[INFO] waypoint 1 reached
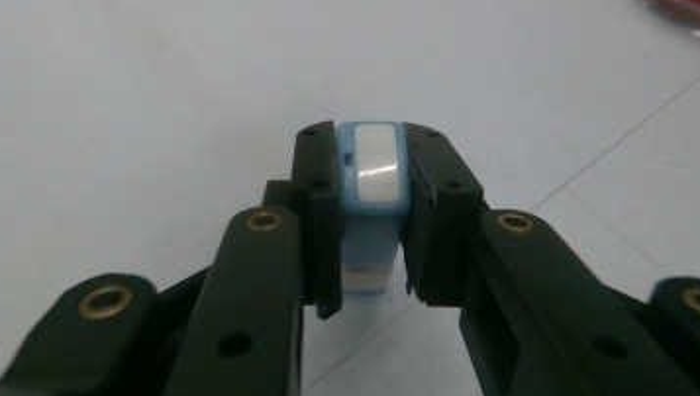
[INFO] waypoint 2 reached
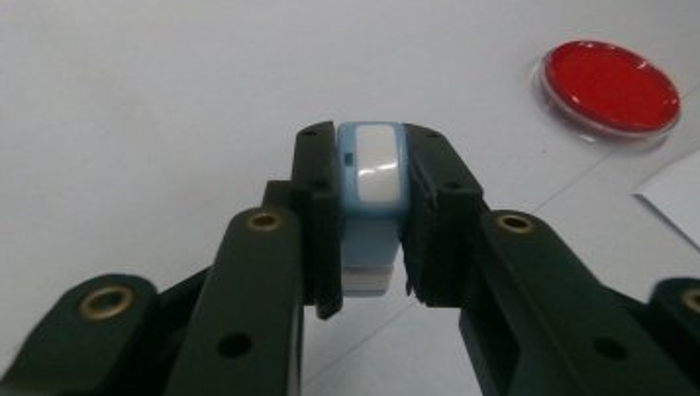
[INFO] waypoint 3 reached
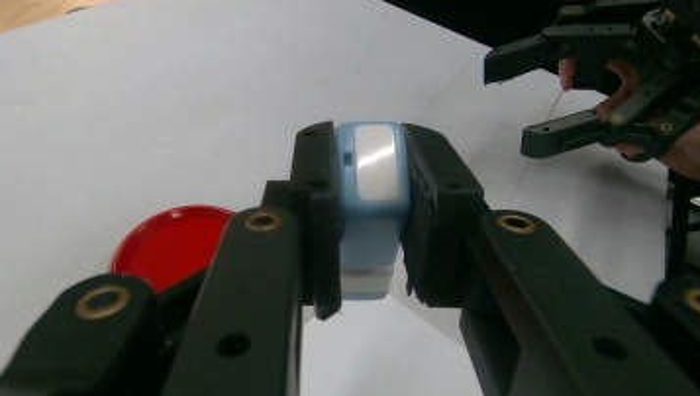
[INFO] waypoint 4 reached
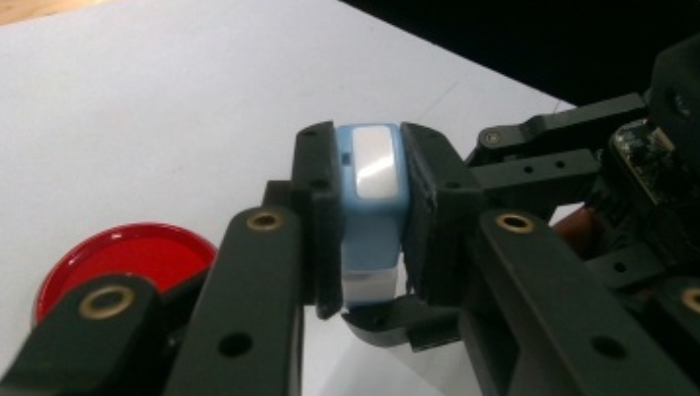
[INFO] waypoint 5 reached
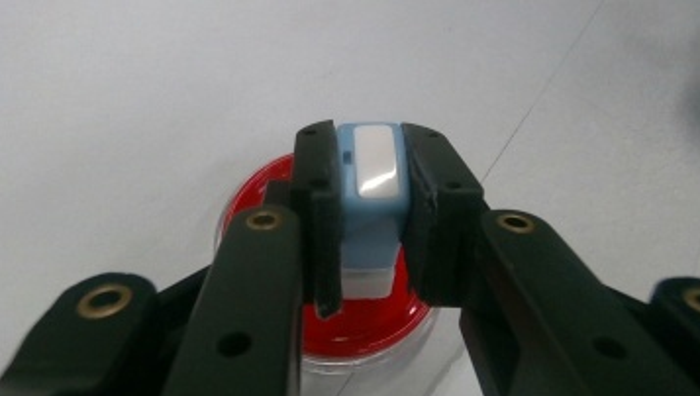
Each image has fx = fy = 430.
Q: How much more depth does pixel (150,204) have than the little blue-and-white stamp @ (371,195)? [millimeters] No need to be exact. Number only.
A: 56
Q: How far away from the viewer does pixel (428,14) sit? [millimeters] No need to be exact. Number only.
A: 238
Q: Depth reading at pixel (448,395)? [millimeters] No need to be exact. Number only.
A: 136
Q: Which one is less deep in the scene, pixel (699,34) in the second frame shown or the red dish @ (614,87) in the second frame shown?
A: red dish @ (614,87) in the second frame shown
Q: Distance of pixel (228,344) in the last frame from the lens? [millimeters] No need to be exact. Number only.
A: 54
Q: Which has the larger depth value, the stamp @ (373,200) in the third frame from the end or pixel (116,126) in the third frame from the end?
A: pixel (116,126) in the third frame from the end
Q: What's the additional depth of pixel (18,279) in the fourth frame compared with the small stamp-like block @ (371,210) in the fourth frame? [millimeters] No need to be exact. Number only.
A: 87
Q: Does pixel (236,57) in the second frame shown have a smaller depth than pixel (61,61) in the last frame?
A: No.
